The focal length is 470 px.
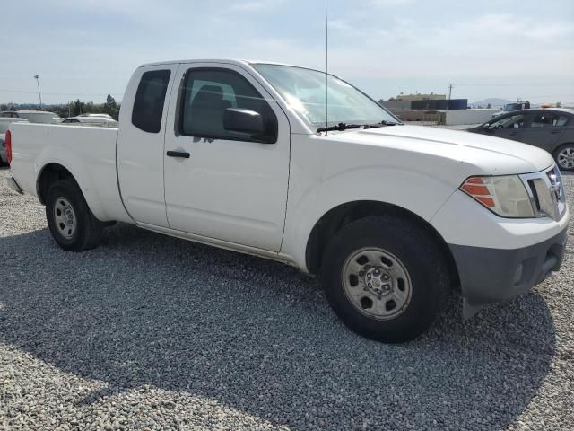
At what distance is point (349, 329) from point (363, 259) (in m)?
0.55

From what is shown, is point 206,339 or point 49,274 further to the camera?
point 49,274

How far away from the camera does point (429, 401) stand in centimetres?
260

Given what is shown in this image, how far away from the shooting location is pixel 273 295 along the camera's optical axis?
13.0 feet

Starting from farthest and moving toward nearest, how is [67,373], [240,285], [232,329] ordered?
[240,285], [232,329], [67,373]

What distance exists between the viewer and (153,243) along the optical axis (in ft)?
17.9

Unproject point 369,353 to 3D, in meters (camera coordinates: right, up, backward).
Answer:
(0.54, -0.89, -3.07)

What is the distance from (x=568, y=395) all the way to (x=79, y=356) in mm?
2920

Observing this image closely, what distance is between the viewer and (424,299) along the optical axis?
2.93 meters

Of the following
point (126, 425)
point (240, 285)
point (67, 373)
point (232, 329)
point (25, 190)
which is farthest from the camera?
point (25, 190)

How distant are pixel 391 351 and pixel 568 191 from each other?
718 cm

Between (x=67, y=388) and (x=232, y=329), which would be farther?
(x=232, y=329)

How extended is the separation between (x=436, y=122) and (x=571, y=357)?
1997 inches

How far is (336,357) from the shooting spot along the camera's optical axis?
3021mm

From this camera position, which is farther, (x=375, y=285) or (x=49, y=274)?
(x=49, y=274)

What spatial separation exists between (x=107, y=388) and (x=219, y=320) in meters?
1.00

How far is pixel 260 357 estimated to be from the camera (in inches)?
119

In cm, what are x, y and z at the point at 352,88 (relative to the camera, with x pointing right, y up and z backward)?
(64, 123, -460)

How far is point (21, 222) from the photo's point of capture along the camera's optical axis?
6570mm

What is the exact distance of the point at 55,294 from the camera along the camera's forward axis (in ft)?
13.1

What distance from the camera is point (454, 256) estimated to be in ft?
9.22

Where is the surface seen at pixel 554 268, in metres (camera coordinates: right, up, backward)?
(1.74, -0.34, -3.08)

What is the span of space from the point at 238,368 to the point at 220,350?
248mm
